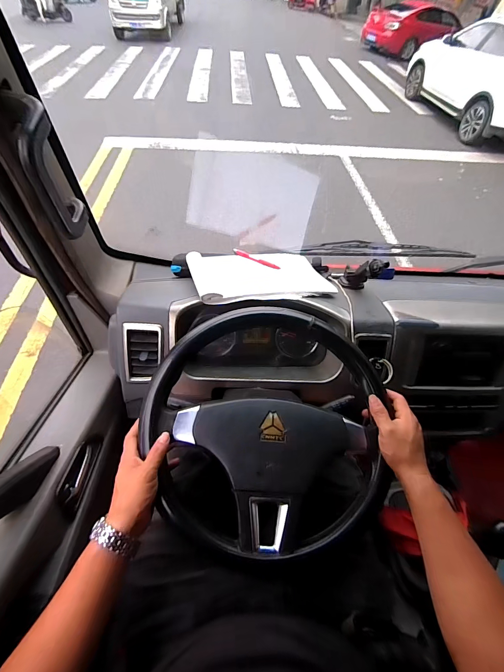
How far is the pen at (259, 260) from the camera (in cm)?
80.5
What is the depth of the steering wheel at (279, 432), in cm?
55.2
